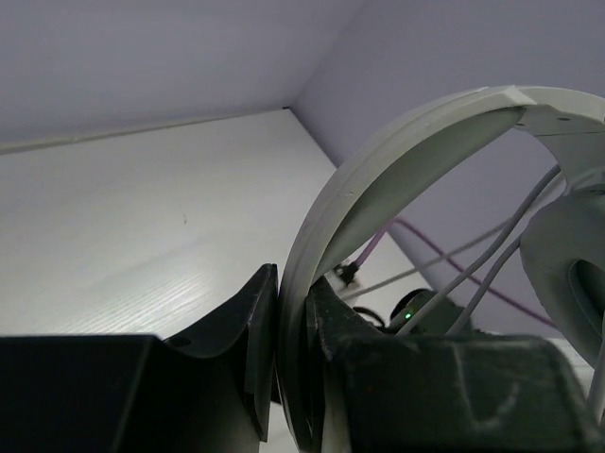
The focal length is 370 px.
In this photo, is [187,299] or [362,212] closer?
[362,212]

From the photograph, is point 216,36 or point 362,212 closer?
point 362,212

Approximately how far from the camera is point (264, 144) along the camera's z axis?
2.745 ft

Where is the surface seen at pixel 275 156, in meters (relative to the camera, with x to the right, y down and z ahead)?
(-0.067, -0.171, 0.837)

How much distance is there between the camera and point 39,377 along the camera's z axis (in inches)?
1.23

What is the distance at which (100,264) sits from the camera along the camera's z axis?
506 mm

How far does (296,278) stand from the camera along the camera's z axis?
111 millimetres

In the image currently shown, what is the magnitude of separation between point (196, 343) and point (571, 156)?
6.12 inches

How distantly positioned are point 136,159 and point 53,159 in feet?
0.396

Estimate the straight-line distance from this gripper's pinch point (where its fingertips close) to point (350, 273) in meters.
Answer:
0.233

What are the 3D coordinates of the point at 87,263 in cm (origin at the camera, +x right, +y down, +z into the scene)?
(-29.5, 4.3, 49.8)

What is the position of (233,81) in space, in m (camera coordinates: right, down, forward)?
(-0.144, -0.299, 0.733)

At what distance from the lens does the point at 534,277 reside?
0.178m

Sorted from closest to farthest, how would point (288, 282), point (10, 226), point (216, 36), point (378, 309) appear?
point (288, 282) → point (10, 226) → point (216, 36) → point (378, 309)

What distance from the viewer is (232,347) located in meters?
0.065

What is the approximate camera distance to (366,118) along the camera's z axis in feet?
2.828

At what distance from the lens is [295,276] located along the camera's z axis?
112 millimetres

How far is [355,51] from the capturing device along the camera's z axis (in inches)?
32.30

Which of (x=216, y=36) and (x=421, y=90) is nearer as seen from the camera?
(x=216, y=36)

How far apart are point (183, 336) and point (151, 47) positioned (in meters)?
0.583

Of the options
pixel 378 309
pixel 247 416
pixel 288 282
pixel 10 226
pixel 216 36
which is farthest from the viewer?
pixel 378 309

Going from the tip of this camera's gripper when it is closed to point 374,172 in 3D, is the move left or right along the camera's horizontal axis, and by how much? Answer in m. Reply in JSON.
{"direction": "right", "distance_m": 0.027}

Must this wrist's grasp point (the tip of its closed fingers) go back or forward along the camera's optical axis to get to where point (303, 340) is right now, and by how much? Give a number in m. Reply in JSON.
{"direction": "back", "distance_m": 0.035}

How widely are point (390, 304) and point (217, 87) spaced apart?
562 mm

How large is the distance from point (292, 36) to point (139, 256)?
0.511 metres

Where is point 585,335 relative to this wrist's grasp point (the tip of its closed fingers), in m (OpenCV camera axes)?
(0.143, 0.034, 0.029)

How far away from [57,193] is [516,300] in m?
0.885
